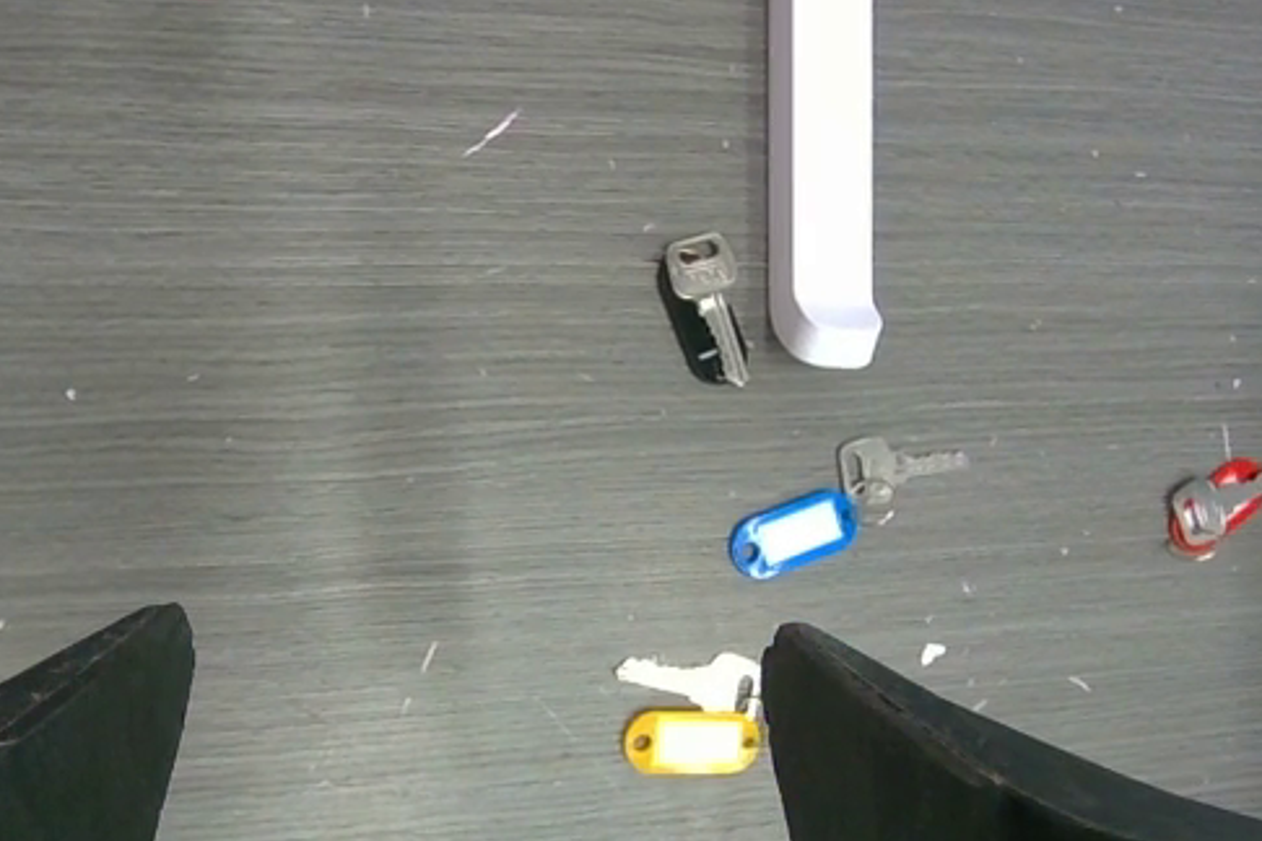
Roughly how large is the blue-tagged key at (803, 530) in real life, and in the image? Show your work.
Real span ≈ 4.8 cm
Edges: (731, 557), (855, 512)
Span in pixels = √((855 - 731)² + (557 - 512)²) = 132 px
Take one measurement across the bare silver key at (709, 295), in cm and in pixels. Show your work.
Real span ≈ 5.3 cm
Edges: (692, 237), (736, 386)
Span in pixels = √((736 - 692)² + (386 - 237)²) = 155 px
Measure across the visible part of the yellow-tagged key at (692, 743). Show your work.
Real span ≈ 2.2 cm
Edges: (692, 709), (692, 774)
Span in pixels = 774 - 709 = 65 px
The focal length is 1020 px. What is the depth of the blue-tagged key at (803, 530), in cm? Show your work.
Depth = focal length · real span / span in pixels = 1020 · 4.8 / 132 = 37.1 cm
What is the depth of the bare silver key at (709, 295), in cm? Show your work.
Depth = focal length · real span / span in pixels = 1020 · 5.3 / 155 = 34.9 cm
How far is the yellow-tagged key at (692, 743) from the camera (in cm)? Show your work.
Depth = focal length · real span / span in pixels = 1020 · 2.2 / 65 = 34.5 cm
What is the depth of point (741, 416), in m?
0.353
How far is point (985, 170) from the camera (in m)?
0.374
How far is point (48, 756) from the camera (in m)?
0.101
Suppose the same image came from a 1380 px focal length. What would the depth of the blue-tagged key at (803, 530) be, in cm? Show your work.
Depth = focal length · real span / span in pixels = 1380 · 4.8 / 132 = 50.2 cm
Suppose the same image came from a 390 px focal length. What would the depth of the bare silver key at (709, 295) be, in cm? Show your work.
Depth = focal length · real span / span in pixels = 390 · 5.3 / 155 = 13.3 cm
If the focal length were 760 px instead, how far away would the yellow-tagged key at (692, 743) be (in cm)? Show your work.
Depth = focal length · real span / span in pixels = 760 · 2.2 / 65 = 25.7 cm
